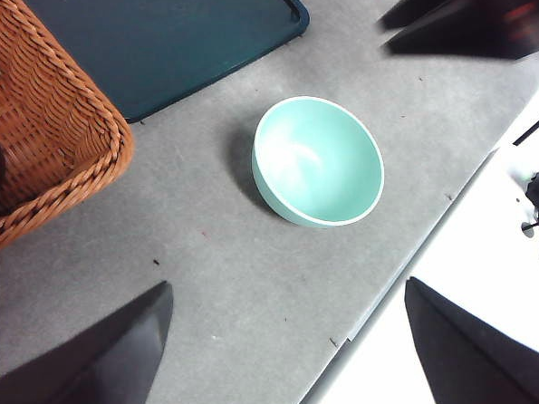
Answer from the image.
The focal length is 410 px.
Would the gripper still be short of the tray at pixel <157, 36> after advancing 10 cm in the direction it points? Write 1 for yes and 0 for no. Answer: 1
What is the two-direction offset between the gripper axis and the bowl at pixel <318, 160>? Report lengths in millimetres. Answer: 27 right, 45 down
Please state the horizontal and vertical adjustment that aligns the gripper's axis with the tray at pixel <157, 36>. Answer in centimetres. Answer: 12.7 left, 7.2 up
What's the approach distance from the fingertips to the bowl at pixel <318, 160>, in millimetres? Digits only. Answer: 294
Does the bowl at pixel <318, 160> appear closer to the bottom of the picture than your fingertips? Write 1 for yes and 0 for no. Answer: 0
